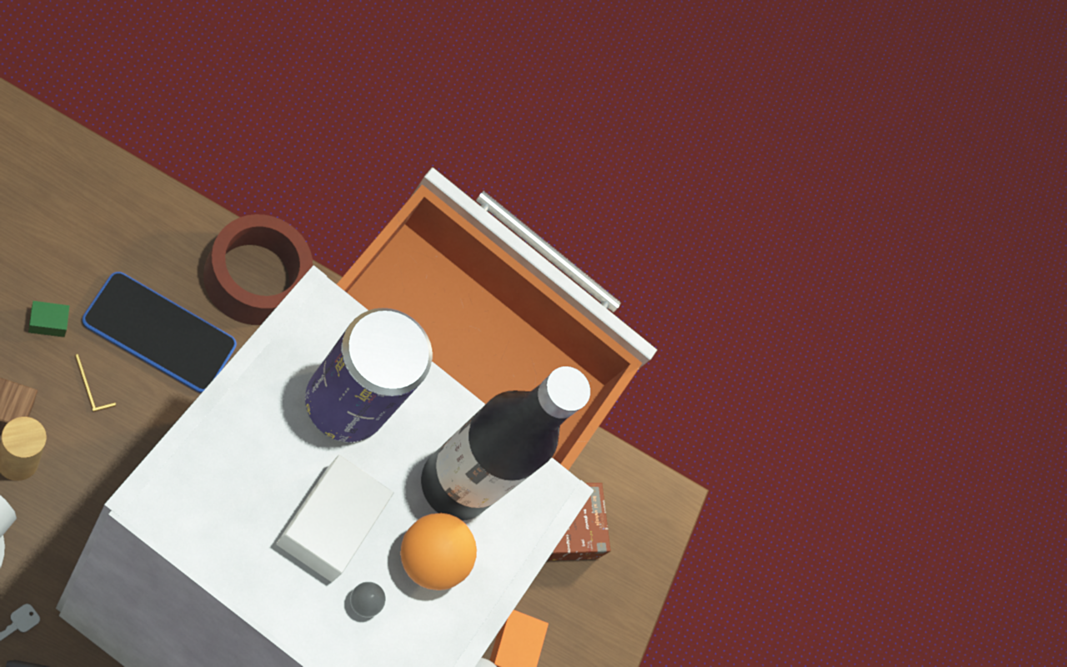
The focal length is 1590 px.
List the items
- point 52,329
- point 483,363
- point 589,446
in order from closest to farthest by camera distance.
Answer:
point 483,363
point 52,329
point 589,446

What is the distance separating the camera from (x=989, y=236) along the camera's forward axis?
3.221m

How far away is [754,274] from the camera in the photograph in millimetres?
2977

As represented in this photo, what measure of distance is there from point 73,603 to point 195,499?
299mm

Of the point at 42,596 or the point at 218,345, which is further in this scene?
the point at 218,345

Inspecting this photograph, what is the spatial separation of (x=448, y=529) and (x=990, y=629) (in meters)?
1.981

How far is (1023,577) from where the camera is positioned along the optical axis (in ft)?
9.689

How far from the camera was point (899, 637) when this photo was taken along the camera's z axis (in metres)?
2.812

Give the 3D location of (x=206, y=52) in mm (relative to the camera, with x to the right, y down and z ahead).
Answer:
(-562, -482, 2727)

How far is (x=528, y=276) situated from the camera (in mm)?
1360

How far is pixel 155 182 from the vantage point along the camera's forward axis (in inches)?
64.55

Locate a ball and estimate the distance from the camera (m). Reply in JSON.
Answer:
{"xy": [368, 599], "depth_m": 1.153}

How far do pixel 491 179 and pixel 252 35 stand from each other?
0.488 m

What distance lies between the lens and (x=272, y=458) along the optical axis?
1191mm

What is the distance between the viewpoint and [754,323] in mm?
2938

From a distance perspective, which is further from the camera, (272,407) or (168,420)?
(168,420)

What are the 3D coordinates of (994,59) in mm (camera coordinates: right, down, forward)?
(989, -587, 3405)

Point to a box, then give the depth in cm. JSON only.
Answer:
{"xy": [335, 519], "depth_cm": 115.9}

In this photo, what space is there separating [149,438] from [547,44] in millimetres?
1637
